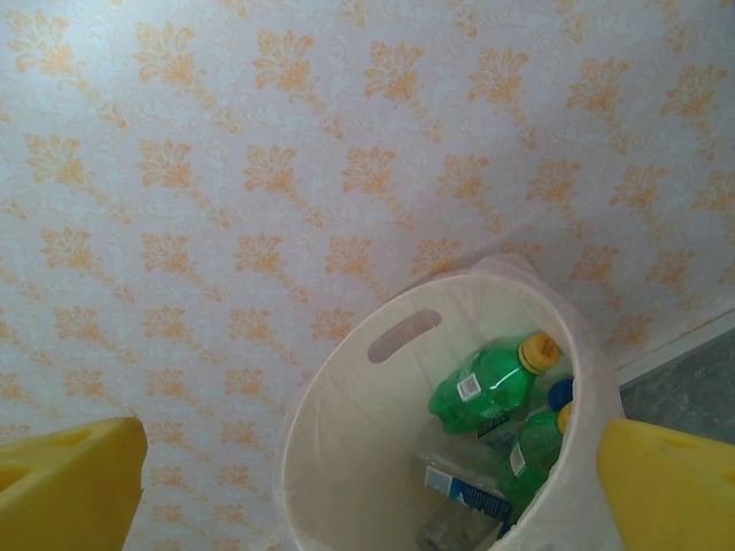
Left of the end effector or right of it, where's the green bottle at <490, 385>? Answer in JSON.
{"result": "right"}

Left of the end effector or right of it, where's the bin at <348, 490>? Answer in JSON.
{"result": "left"}

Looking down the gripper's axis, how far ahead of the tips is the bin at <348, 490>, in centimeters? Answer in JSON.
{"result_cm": 22.5}

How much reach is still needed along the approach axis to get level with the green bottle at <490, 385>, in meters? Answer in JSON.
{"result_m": 0.252}

